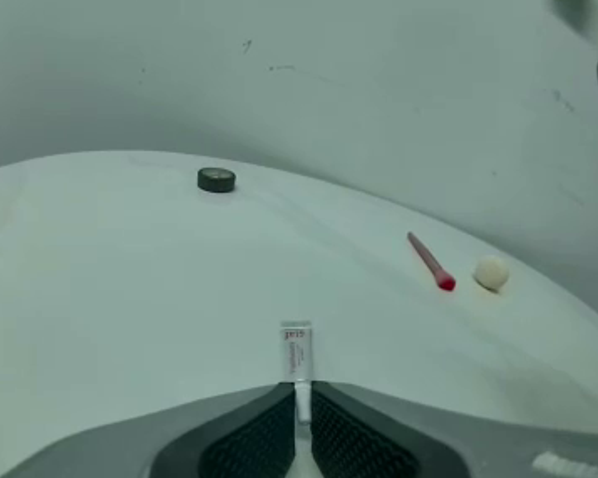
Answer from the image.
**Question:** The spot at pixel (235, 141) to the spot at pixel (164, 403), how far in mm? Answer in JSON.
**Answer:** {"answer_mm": 489}

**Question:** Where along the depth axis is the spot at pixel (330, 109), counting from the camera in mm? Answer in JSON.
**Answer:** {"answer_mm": 434}

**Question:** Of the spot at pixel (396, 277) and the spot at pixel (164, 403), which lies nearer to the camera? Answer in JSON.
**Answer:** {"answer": "spot at pixel (164, 403)"}

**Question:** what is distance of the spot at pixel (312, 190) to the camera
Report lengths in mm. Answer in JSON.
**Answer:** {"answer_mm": 409}

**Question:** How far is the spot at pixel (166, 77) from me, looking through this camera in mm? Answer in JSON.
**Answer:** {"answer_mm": 470}

